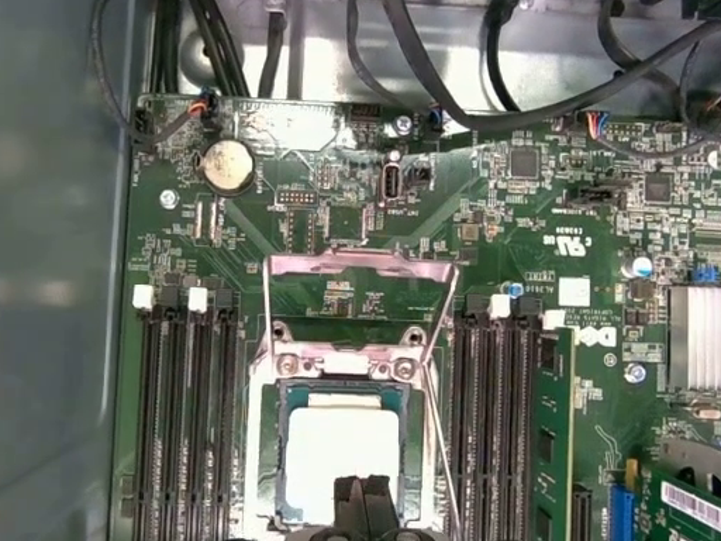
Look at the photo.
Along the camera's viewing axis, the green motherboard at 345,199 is 23.1 cm out.
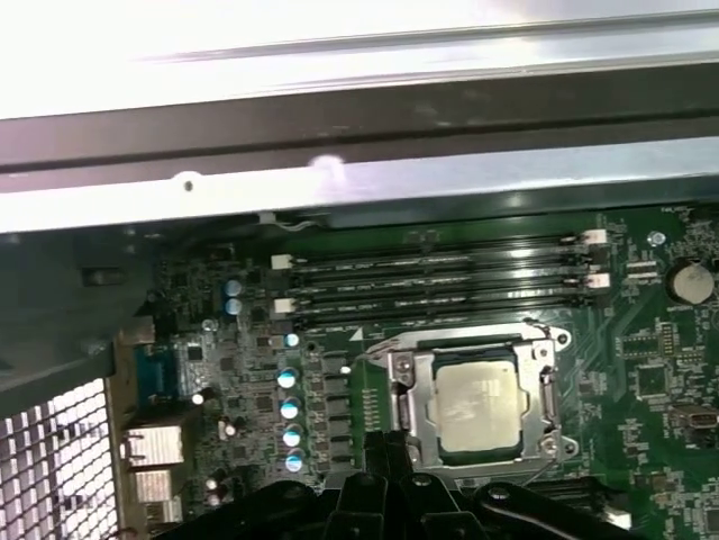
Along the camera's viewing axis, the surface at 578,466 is 22.7 cm out.
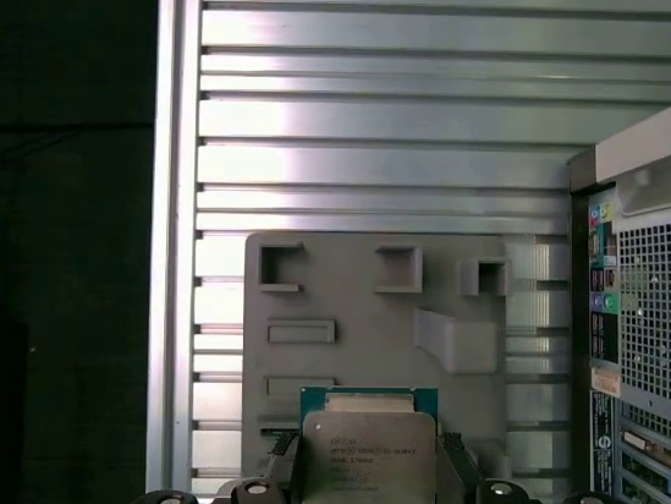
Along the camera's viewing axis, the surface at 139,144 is 124.5 cm out.
